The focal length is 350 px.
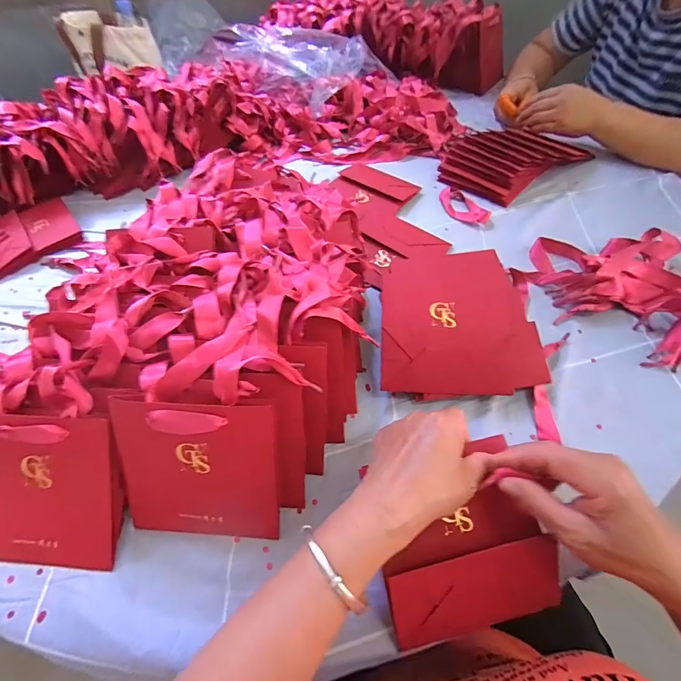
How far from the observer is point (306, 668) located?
201mm

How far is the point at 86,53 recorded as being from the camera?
0.835 m

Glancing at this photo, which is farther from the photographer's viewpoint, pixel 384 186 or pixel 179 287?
pixel 384 186

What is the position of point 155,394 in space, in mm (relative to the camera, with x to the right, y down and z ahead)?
(-153, 44, 285)

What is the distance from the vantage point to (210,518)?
12.40 inches

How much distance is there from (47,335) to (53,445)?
11.1 centimetres

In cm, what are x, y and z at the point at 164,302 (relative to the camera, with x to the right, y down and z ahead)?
(-19.0, -4.0, 37.2)

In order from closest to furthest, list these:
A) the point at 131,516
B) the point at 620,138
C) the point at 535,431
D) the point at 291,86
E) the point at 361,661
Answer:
the point at 361,661 < the point at 131,516 < the point at 535,431 < the point at 620,138 < the point at 291,86

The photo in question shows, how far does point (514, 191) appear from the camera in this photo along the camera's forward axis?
0.607 metres

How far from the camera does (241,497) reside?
0.997 feet

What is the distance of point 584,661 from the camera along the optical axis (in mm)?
234

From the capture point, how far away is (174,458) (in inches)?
11.55

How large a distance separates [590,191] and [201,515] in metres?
0.760

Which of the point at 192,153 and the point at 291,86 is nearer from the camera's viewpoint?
the point at 192,153

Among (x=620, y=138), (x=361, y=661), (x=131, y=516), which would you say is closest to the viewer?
(x=361, y=661)

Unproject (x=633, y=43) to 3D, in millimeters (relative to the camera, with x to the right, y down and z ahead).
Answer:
(634, -643, 748)

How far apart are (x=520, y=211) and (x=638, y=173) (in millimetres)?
281

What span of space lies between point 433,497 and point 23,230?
770 mm

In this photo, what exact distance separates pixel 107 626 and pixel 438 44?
118.8 cm

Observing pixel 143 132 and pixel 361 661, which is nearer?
pixel 361 661

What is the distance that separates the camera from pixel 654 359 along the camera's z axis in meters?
0.411

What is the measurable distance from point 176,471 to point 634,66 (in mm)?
1164

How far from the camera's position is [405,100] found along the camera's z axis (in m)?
0.738
